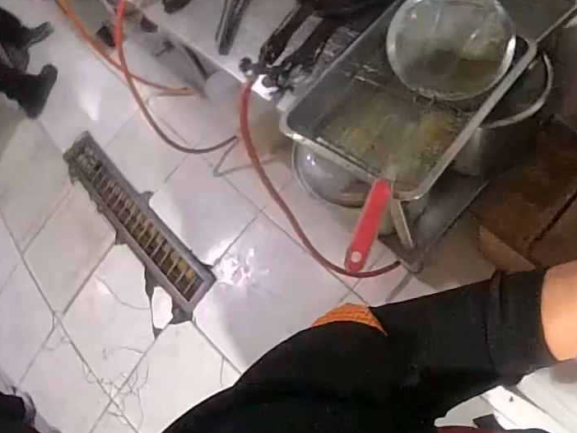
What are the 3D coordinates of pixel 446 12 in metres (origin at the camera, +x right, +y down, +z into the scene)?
(0.260, -0.381, 0.847)

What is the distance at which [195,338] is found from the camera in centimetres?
154.0

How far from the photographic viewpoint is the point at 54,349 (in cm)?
172.0

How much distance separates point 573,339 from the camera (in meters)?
0.235

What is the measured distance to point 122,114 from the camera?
6.906 ft

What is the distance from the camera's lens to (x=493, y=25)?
79.4 cm

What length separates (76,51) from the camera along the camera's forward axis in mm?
2248

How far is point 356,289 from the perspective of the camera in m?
1.408

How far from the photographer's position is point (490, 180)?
4.010 ft

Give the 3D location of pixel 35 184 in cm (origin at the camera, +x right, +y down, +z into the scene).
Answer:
(-114.7, -17.8, 206.5)

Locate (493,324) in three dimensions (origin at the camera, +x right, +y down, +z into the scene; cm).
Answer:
(11.2, 6.0, 25.9)

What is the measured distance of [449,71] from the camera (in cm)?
82.8
